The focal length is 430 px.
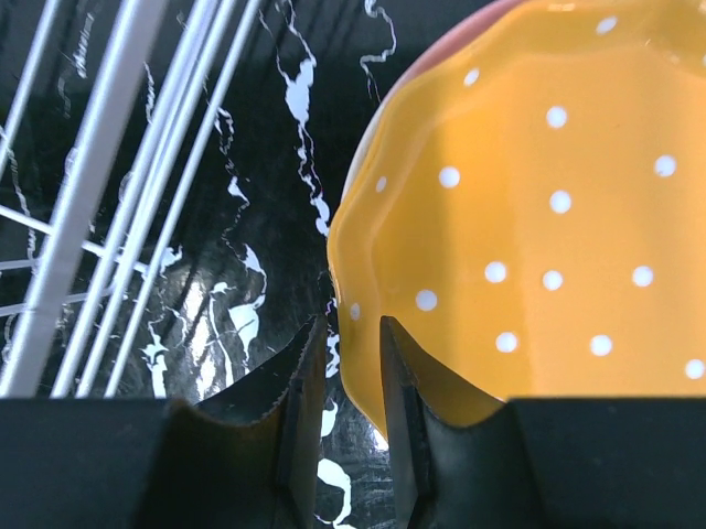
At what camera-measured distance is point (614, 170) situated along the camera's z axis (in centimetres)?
15.9

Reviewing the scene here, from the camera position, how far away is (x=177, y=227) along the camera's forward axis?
0.662 feet

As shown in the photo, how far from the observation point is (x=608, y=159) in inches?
6.27

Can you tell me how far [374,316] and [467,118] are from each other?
0.268ft

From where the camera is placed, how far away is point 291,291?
20.5cm

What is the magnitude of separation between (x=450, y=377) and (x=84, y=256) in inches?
7.43

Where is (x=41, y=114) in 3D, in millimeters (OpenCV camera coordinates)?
(-145, -71, 196)

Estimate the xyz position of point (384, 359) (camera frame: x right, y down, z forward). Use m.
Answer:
(0.008, 0.028, 0.136)

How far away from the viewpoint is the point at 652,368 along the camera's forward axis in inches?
6.51

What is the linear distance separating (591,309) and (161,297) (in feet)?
0.618

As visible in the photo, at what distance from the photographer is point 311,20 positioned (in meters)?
0.192

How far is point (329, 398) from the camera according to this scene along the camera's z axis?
21.1 centimetres

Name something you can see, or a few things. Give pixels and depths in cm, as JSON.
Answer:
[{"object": "orange white-dotted plate", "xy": [530, 220], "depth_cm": 16.3}]

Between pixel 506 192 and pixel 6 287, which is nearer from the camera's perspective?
pixel 506 192

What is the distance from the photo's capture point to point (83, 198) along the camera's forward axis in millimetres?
89

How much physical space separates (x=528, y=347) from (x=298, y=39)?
16.6 cm

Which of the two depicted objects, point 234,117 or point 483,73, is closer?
point 483,73
